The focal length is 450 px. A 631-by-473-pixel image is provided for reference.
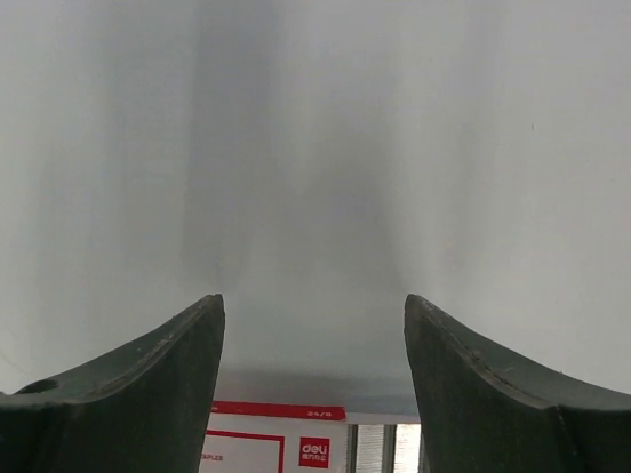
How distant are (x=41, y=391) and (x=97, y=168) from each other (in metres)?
0.091

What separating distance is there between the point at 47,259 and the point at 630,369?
0.648ft

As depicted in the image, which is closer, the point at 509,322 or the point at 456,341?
the point at 456,341

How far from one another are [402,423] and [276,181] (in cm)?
9.1

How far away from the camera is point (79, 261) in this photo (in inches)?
5.74

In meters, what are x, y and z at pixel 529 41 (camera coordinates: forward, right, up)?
(0.144, 0.068, 0.062)

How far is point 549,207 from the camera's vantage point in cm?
14.5

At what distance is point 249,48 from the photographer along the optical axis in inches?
5.67

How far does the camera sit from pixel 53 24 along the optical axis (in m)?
0.144

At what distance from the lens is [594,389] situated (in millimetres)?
73

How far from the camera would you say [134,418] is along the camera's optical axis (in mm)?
76

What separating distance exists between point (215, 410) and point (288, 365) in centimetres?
2.8

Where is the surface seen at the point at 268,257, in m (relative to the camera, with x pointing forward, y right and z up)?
(0.146, -0.015, -0.007)

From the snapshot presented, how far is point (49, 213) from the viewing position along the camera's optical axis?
0.146 metres

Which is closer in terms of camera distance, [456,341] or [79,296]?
[456,341]

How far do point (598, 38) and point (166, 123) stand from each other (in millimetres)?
141

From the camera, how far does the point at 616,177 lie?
145 millimetres

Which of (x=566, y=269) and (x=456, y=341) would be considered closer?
(x=456, y=341)

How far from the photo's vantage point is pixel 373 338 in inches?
5.75

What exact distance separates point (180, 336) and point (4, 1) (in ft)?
0.411

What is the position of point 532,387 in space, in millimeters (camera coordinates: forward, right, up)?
(72, 36, -25)
